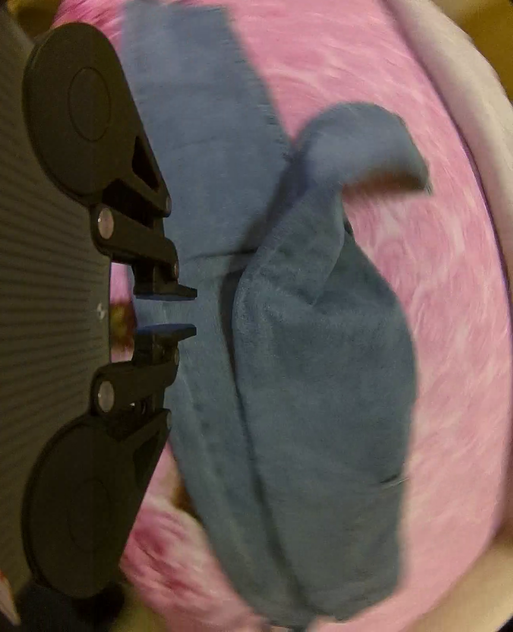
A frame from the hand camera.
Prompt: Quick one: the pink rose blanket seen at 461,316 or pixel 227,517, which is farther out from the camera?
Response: Farther: the pink rose blanket seen at 461,316

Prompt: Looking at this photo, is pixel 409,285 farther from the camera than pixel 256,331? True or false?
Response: true

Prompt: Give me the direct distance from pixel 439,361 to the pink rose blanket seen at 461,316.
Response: They're about 9.6 cm apart.

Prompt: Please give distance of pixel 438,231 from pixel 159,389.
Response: The distance is about 45.2 cm.

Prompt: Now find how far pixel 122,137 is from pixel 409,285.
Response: About 35.6 cm apart.

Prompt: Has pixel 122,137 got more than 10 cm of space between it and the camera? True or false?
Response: false

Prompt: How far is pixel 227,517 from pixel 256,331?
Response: They're about 16.2 cm apart.

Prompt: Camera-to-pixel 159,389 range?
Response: Pixel 159,389 sits about 9.0 cm away.

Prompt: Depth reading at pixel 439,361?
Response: The depth is 35.1 cm.

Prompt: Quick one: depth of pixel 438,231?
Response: Approximately 38.2 cm.

